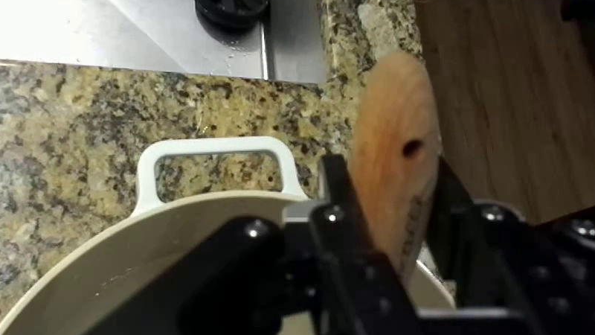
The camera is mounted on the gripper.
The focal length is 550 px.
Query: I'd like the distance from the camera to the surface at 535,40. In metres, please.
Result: around 1.825 metres
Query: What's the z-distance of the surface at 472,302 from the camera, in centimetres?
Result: around 12.1 centimetres
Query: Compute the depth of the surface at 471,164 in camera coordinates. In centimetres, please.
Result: around 156.8 centimetres
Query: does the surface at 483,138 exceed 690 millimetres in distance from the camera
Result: yep
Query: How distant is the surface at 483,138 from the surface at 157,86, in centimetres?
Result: around 139.2 centimetres
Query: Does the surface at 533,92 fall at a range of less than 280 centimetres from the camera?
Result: yep
